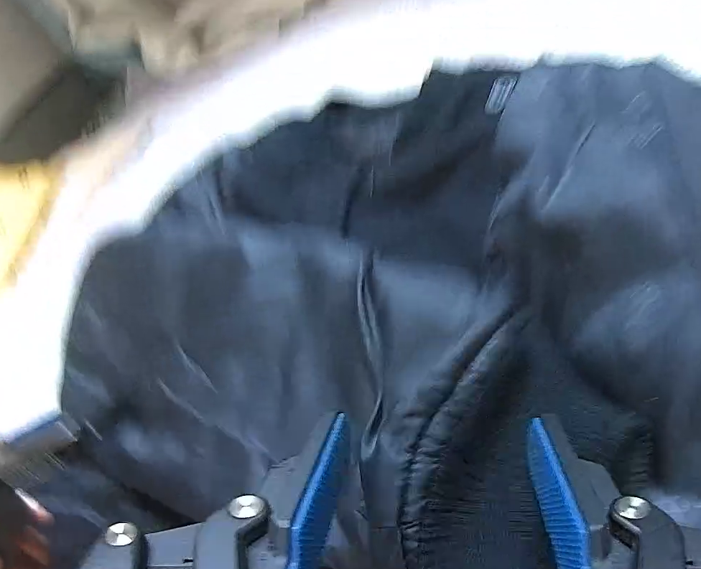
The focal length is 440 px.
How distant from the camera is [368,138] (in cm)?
32.5

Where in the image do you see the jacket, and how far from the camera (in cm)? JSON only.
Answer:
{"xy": [656, 251], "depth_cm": 13.6}

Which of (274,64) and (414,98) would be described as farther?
(274,64)

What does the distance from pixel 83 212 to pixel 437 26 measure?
22.74 inches

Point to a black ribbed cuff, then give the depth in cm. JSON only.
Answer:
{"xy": [477, 510], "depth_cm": 12.7}

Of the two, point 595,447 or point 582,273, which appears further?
point 582,273

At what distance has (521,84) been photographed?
0.245 metres

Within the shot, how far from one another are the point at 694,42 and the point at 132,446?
0.482 m

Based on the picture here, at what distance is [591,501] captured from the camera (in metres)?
0.069

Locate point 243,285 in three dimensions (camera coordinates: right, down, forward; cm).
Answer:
(-5.8, 0.0, 23.6)

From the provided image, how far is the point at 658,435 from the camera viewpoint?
4.29 inches

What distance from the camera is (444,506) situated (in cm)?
12.6

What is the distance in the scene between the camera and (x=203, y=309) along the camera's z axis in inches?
9.72

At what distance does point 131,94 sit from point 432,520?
3.700 ft

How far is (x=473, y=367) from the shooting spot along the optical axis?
0.140m

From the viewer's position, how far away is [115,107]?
97.3 cm

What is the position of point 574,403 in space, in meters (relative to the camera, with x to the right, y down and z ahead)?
(0.075, 0.040, 0.132)

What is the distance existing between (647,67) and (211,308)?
0.920 feet

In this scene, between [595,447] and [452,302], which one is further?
[452,302]
